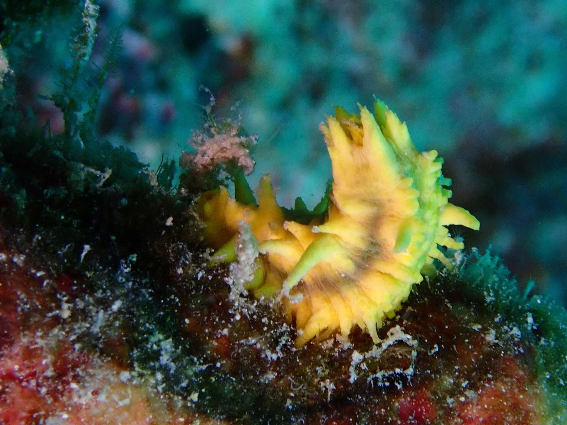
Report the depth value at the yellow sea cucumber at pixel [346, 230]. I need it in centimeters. 5.4
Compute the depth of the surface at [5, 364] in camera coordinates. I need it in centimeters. 4.2
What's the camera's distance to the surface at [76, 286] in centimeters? 4.5
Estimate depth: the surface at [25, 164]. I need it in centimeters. 4.7
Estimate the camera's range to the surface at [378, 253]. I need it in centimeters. 5.5
